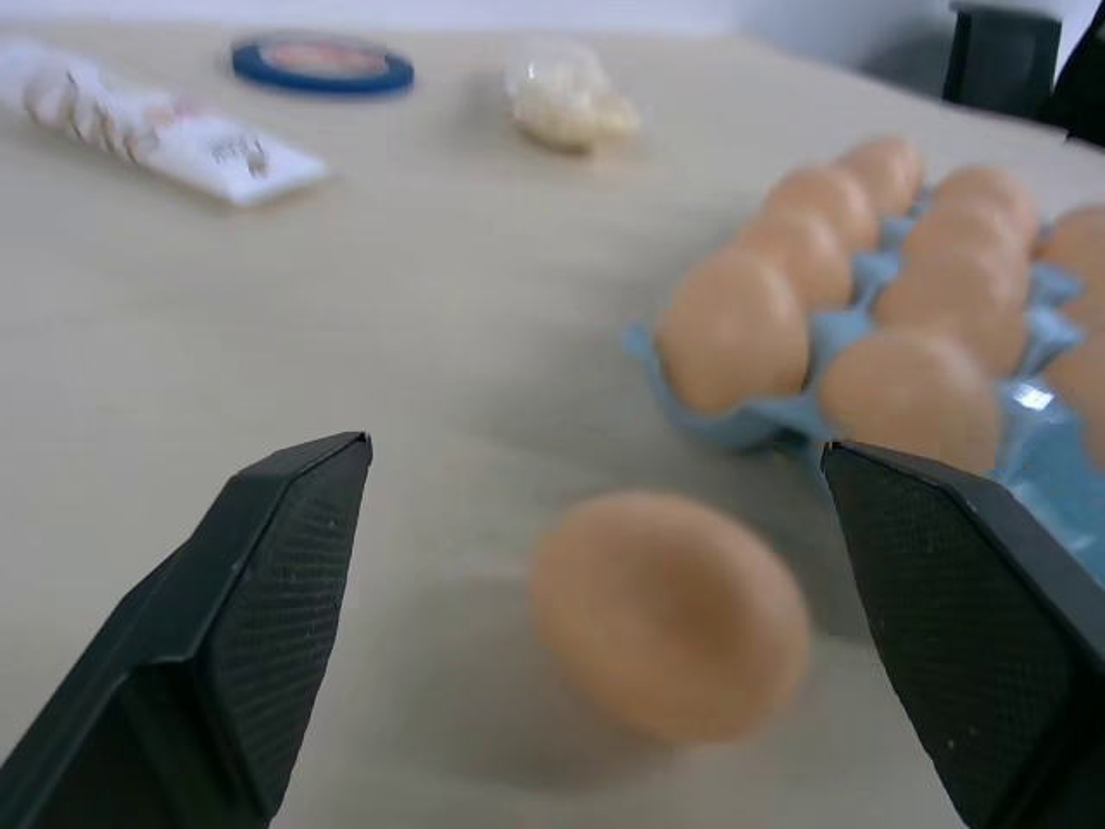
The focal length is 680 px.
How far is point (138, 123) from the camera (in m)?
0.292
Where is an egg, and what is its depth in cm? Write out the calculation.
Location: (672, 615)
Opposite edges: (569, 511), (769, 711)
Span in pixels = √((769 - 569)² + (711 - 511)²) = 283 px
Physical span ≈ 4.5 cm
Depth = focal length × physical span / span in pixels = 680 × 4.5 / 283 = 10.8 cm
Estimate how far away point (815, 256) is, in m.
0.196
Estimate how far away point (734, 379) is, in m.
0.162
